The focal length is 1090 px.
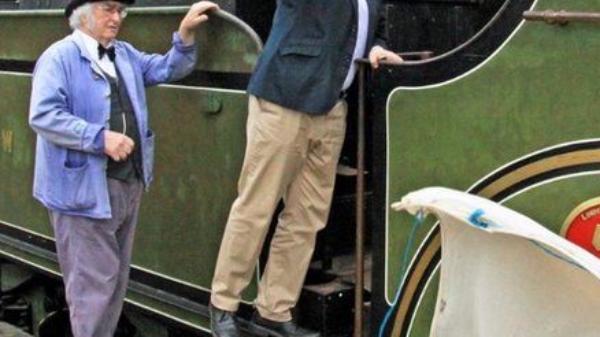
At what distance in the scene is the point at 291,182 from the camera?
4227 millimetres

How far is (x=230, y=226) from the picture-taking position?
426cm

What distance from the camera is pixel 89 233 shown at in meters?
4.42

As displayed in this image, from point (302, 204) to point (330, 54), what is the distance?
24.7 inches

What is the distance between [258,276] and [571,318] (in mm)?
1737

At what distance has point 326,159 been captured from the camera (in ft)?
13.7

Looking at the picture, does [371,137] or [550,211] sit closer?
[550,211]

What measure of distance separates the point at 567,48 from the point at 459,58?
419 mm

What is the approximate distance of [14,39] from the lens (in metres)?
6.20

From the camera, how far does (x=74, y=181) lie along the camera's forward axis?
433 cm

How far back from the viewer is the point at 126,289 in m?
5.19

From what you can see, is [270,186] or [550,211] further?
[270,186]

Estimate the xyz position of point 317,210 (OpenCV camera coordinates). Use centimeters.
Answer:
(7, 16, 425)

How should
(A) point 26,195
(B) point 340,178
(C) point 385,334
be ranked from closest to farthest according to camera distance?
(C) point 385,334, (B) point 340,178, (A) point 26,195

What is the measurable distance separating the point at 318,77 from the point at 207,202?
3.37 ft

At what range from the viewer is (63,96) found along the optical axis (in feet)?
14.2

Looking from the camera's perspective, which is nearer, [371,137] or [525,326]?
[525,326]

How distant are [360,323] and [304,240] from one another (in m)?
0.39

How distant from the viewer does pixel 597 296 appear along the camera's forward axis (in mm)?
2918

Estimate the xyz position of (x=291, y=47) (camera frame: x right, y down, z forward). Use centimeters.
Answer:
(-3, -44, 396)

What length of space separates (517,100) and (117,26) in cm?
187

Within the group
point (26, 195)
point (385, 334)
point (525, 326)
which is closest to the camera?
point (525, 326)

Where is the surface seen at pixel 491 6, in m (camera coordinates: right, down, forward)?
(0.96, -0.82, 5.40)
